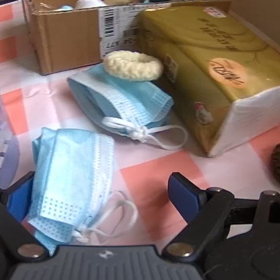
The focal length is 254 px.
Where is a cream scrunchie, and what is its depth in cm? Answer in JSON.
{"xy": [133, 65], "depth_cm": 18.3}
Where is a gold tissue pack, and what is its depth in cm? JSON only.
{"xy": [217, 71], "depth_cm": 15.4}
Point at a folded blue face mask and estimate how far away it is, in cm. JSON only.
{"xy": [71, 176], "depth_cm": 13.0}
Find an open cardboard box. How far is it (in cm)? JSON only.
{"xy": [74, 30], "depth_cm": 21.6}
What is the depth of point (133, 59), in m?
0.205
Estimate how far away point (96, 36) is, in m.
0.229
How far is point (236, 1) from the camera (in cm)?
36.5
